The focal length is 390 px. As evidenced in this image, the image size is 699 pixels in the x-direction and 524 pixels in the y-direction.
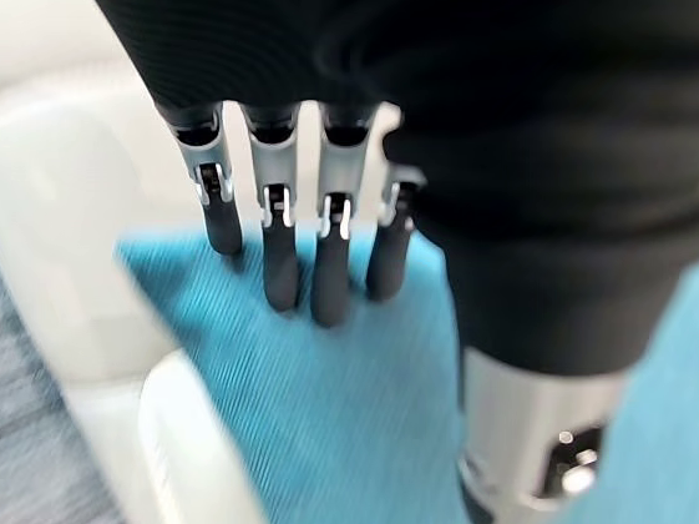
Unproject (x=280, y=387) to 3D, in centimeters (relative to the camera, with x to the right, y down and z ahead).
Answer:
(-2.1, 3.9, 11.9)

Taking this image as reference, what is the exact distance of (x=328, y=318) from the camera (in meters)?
0.129

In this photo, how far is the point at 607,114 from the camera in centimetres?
5.3

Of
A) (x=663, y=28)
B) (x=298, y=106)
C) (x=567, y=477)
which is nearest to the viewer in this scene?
(x=663, y=28)

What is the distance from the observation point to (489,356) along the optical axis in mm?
72

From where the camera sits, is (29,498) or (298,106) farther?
(29,498)

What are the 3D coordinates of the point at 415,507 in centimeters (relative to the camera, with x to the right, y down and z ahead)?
(1.9, 7.1, 11.0)

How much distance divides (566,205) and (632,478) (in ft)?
0.351

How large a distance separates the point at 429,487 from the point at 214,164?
0.118 m

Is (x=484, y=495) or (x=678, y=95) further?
(x=484, y=495)

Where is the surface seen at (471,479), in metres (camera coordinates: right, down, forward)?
(0.026, 0.046, 0.081)

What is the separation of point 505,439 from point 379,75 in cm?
6.8

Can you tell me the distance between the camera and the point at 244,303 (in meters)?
0.130

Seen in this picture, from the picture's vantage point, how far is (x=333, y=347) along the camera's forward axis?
0.126 m

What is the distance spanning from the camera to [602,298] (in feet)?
0.195

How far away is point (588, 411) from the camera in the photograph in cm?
6.6

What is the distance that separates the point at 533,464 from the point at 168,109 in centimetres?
11.0

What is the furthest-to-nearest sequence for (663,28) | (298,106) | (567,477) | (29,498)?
(29,498) > (298,106) > (567,477) > (663,28)

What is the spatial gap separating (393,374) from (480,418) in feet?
0.161

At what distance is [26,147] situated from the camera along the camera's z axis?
22.0 centimetres

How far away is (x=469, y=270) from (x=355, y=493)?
82mm

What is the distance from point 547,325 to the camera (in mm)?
63

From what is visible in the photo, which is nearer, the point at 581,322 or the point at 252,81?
the point at 581,322
